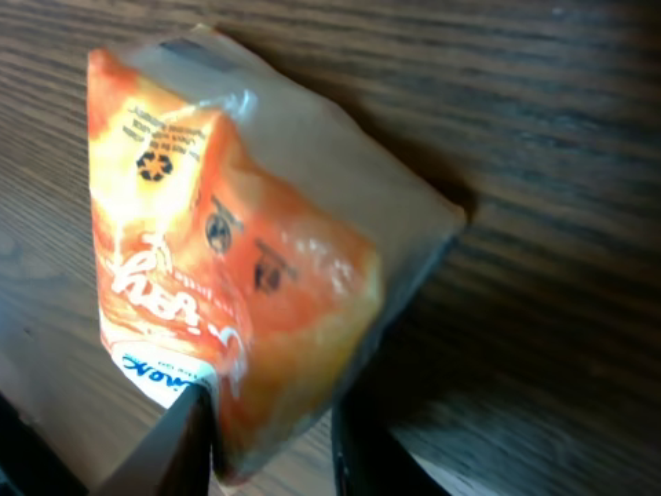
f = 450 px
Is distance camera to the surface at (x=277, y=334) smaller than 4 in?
yes
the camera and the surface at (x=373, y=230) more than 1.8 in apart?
yes
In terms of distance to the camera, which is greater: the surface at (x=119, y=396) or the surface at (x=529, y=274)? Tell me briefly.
Looks like the surface at (x=119, y=396).
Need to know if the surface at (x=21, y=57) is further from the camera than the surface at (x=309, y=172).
yes
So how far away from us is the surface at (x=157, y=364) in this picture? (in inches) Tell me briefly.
Depth: 3.5 in.
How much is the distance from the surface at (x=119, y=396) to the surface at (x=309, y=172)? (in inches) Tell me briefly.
About 6.2 in.
